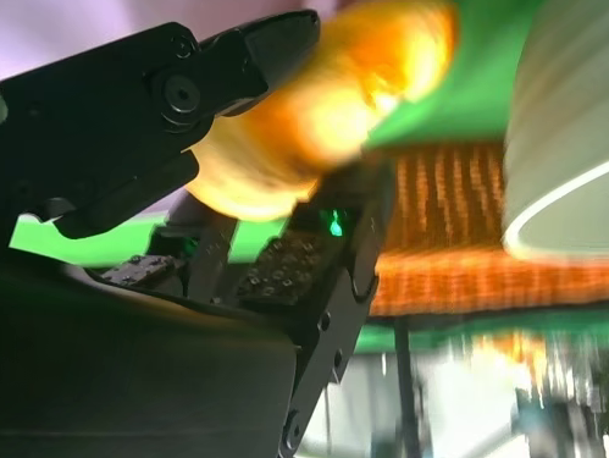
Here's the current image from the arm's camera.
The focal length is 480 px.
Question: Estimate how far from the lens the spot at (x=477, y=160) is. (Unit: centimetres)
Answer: 28.4 cm, roughly.

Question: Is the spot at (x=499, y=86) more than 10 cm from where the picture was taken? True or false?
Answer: True.

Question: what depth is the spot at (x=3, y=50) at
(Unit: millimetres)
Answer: Maybe 178 mm.

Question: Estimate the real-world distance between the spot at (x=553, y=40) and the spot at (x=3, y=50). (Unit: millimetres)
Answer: About 190 mm apart.

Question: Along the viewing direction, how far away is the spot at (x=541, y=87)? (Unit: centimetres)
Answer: About 12.1 cm from the camera.

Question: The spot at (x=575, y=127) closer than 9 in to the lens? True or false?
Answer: True.

